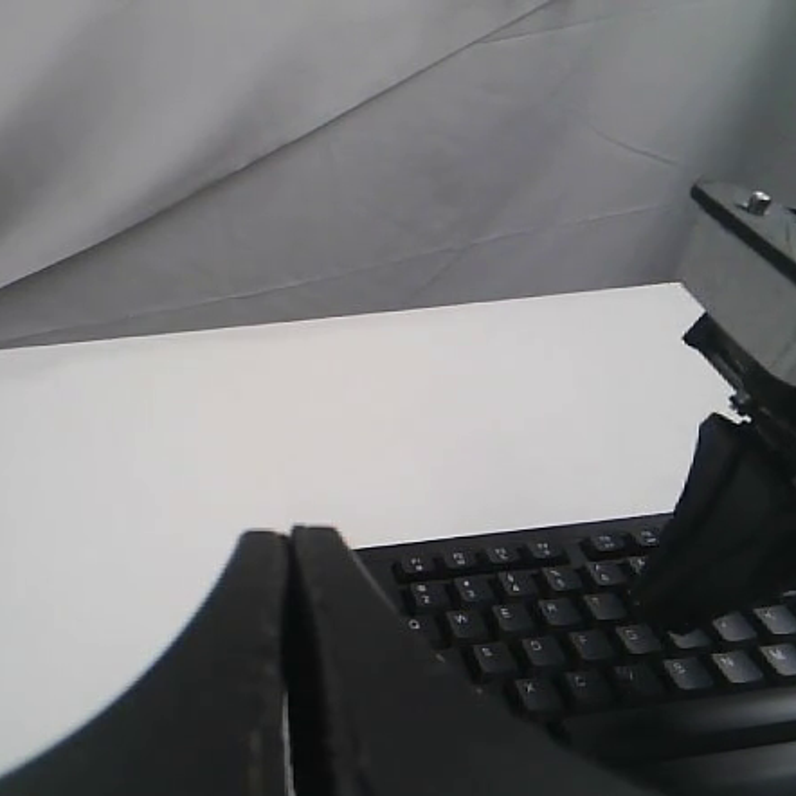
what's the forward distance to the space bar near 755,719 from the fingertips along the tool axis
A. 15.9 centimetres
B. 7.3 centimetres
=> A
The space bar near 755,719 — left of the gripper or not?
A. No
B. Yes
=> A
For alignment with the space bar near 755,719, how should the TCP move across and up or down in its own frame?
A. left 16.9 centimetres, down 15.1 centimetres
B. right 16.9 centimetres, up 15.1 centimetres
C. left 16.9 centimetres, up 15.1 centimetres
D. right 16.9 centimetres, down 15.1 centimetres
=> D
